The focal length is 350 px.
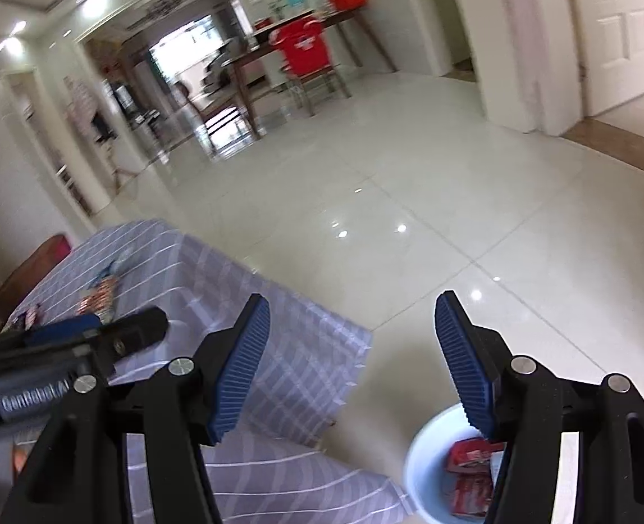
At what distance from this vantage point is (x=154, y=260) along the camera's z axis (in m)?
0.323

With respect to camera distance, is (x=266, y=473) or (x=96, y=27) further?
(x=96, y=27)

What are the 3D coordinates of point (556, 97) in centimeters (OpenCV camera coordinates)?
(97.4, -65.4, 107.8)

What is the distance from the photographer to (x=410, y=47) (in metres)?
2.245

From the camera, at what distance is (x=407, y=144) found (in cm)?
164.6

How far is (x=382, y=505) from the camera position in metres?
0.340

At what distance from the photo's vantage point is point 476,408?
7.8 centimetres

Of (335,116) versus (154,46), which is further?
(154,46)

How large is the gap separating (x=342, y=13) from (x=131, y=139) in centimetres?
289.6

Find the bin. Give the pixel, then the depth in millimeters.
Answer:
(426, 471), 527 millimeters

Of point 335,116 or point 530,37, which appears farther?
point 335,116

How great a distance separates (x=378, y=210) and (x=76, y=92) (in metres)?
3.775

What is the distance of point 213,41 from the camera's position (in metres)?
3.827

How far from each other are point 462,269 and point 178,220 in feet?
6.086

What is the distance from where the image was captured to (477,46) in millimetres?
1211

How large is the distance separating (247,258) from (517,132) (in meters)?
1.357

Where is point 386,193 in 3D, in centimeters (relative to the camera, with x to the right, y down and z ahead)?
(27.3, -29.0, 143.2)

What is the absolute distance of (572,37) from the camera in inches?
36.36
